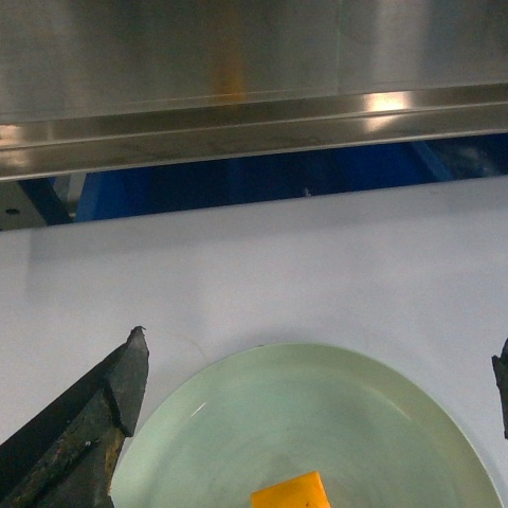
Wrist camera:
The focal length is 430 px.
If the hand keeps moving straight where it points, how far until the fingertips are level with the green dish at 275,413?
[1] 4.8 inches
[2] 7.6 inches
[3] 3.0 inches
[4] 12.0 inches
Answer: [3]
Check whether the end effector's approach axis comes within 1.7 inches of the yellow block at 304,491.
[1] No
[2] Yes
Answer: [1]
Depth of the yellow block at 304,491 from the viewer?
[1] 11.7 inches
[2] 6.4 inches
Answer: [2]
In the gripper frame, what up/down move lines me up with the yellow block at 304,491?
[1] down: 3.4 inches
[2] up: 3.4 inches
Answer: [1]
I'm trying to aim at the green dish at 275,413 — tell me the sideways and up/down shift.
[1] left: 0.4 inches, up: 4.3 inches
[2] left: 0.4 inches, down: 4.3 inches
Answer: [2]
